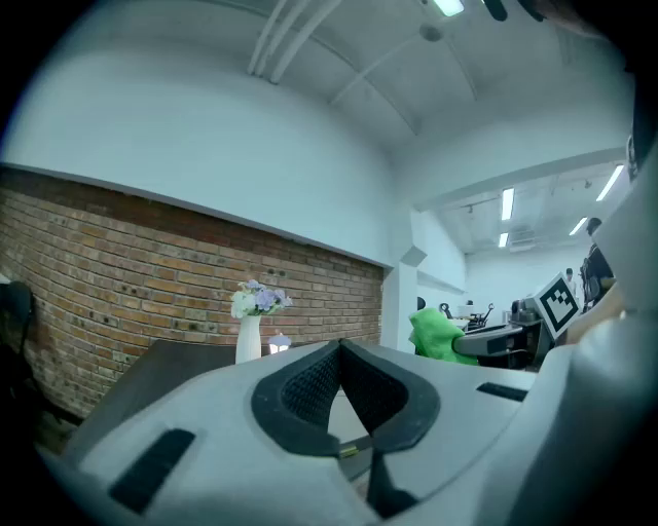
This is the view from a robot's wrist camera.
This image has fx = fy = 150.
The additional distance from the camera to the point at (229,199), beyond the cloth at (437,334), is 0.46 metres.
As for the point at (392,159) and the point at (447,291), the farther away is the point at (447,291).
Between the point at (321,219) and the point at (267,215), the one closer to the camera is the point at (267,215).
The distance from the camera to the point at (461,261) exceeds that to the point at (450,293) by 0.54 metres.
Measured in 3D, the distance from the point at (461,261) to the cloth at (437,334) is 4.93 metres.
